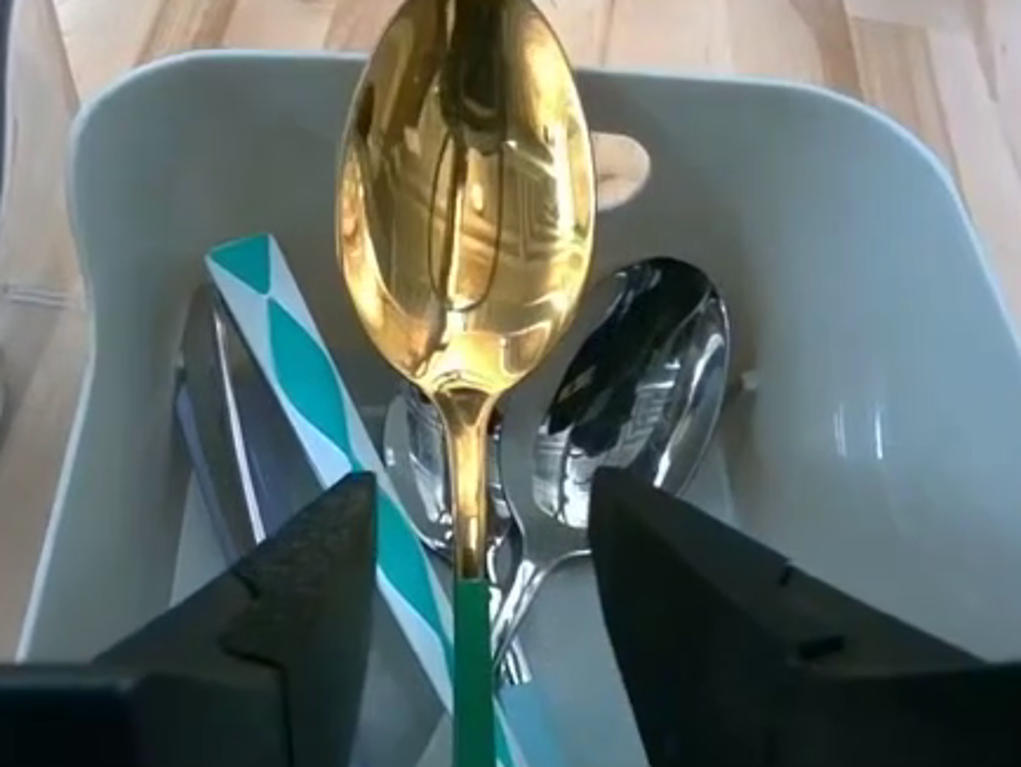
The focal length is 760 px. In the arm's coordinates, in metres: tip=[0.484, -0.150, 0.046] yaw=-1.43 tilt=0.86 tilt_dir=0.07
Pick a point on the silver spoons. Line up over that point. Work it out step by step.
Silver spoons: pixel (634, 396)
Going straight down, the gripper lands at: (486, 502)
Gap right in the image ≈ 0.037 m
Gap up in the image ≈ 0.034 m
Image right, in the arm's axes = (cos(yaw), sin(yaw)) = (cos(-1.43), sin(-1.43)) = (0.140, -0.990)
Image up, in the arm's axes = (-sin(yaw), cos(yaw)) = (0.990, 0.140)
Move = gap right · image right + gap up · image up = 0.037 · (0.140, -0.990) + 0.034 · (0.990, 0.140) = (0.039, -0.032) m
Goal = tip + move = (0.484, -0.150) + (0.039, -0.032) = (0.523, -0.182) m
Distance to move = √(0.039² + (-0.032)²) = 0.050 m
Lined up before the move (within 0.02 m)? 0.050 ≥ 0.02, so no
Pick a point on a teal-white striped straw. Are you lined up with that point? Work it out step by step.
Teal-white striped straw: pixel (339, 445)
Going straight down, the gripper lands at: (486, 502)
Gap right in the image ≈ -0.022 m
Gap up in the image ≈ 0.017 m
Image right, in the arm's axes = (cos(yaw), sin(yaw)) = (cos(-1.43), sin(-1.43)) = (0.140, -0.990)
Image up, in the arm's axes = (-sin(yaw), cos(yaw)) = (0.990, 0.140)
Move = gap right · image right + gap up · image up = -0.022 · (0.140, -0.990) + 0.017 · (0.990, 0.140) = (0.014, 0.024) m
Goal = tip + move = (0.484, -0.150) + (0.014, 0.024) = (0.498, -0.126) m
Distance to move = √(0.014² + 0.024²) = 0.028 m
Lined up (within 0.02 m)? 0.028 ≥ 0.02, so no
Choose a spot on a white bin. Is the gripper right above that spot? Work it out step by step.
White bin: pixel (833, 429)
Going straight down, the gripper lands at: (486, 502)
Gap right in the image ≈ 0.073 m
Gap up in the image ≈ 0.025 m
Image right, in the arm's axes = (cos(yaw), sin(yaw)) = (cos(-1.43), sin(-1.43)) = (0.140, -0.990)
Image up, in the arm's axes = (-sin(yaw), cos(yaw)) = (0.990, 0.140)
Move = gap right · image right + gap up · image up = 0.073 · (0.140, -0.990) + 0.025 · (0.990, 0.140) = (0.035, -0.069) m
Goal = tip + move = (0.484, -0.150) + (0.035, -0.069) = (0.519, -0.219) m
Distance to move = √(0.035² + (-0.069)²) = 0.077 m
Lined up (within 0.02 m)? 0.077 ≥ 0.02, so no
